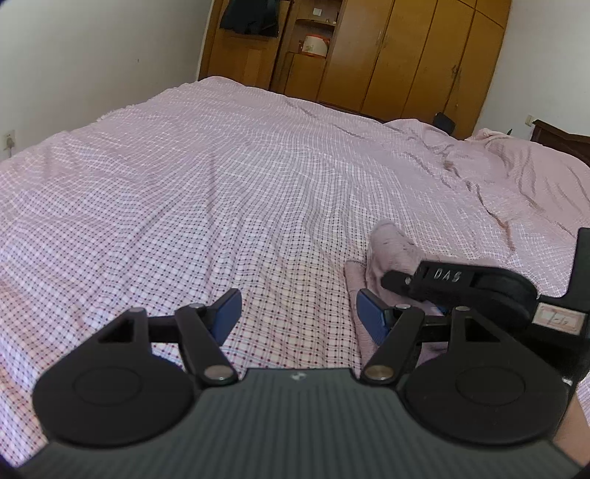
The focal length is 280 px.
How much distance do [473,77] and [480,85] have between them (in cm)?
12.8

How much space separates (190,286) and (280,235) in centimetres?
13.2

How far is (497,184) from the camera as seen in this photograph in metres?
0.925

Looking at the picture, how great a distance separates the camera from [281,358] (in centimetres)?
20.1

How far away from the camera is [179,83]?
8.653ft

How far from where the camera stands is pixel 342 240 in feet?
1.180

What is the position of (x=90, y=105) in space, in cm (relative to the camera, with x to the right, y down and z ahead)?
(-155.4, -90.2, 142.0)

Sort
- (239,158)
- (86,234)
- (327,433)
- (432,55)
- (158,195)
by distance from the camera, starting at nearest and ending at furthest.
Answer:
(327,433)
(86,234)
(158,195)
(239,158)
(432,55)

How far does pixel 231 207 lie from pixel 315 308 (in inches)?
6.92

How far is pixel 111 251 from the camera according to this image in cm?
23.0

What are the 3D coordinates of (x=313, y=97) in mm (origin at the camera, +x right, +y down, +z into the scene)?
(138, -1350, 2613)

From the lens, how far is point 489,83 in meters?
2.185

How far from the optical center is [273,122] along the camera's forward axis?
759mm

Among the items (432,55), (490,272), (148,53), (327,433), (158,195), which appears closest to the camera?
(327,433)

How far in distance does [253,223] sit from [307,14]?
3322mm

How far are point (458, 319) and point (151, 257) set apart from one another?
0.263 metres

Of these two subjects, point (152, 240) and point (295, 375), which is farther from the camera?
point (152, 240)

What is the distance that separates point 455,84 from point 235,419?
319.5cm

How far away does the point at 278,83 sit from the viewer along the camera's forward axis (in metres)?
2.868

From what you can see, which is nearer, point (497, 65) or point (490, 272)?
point (490, 272)

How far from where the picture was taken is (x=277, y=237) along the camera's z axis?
32.4 centimetres

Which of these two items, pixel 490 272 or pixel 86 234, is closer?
pixel 490 272

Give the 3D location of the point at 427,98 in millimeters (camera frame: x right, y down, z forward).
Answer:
(1332, -1350, 2412)
